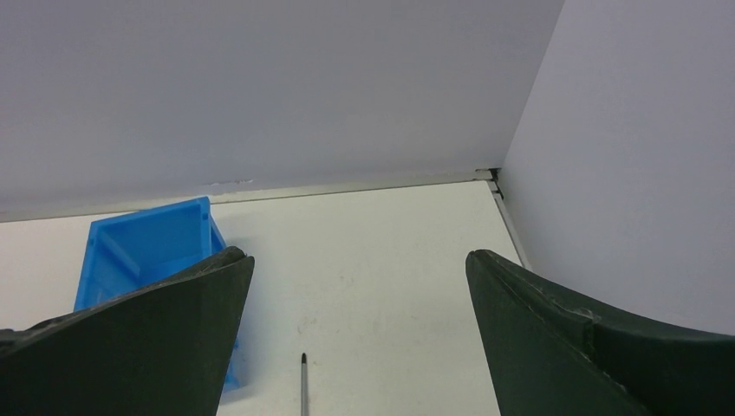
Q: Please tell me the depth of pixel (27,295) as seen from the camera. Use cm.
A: 54.6cm
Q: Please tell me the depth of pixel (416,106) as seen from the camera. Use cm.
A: 58.9cm
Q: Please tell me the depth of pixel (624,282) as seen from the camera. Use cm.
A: 41.8cm
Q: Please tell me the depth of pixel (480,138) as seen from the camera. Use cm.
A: 65.7cm
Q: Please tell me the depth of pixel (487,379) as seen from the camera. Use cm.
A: 47.0cm
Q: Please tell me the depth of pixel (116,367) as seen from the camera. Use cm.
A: 7.0cm
